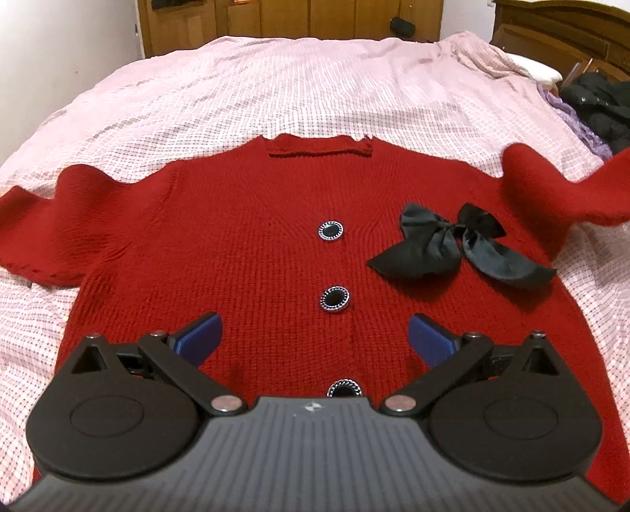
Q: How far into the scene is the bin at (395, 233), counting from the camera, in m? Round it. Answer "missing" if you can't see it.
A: missing
